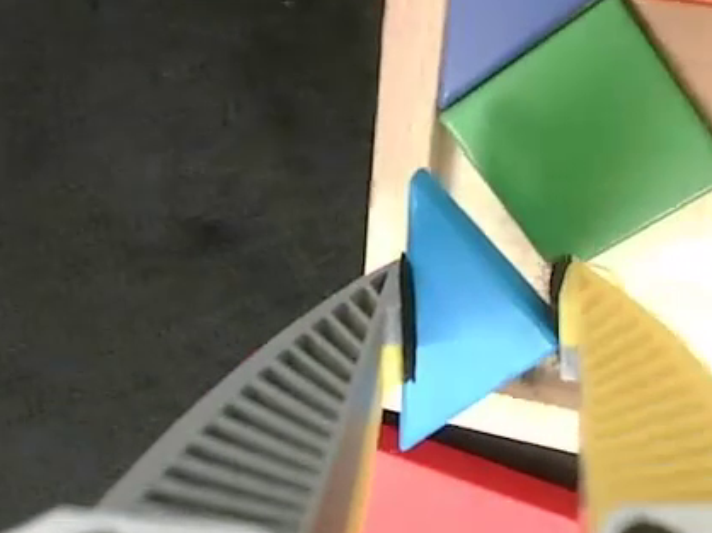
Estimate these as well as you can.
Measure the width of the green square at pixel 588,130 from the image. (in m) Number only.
0.035
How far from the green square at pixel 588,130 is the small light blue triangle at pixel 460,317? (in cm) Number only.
3.7
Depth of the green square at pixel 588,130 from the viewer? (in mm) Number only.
127
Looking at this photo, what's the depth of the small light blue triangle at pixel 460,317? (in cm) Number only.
12.0
